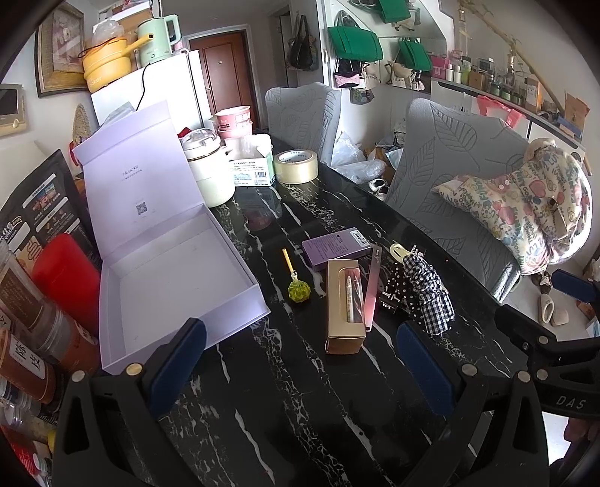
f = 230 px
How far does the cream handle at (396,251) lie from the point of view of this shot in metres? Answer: 0.306 m
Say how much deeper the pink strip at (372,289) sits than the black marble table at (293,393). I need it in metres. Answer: 0.070 m
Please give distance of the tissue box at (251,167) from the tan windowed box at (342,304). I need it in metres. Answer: 0.379 m
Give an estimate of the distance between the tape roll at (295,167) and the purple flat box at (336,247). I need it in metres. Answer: 0.243 m
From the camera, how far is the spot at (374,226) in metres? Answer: 0.377 m
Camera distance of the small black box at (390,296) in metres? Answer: 0.255 m
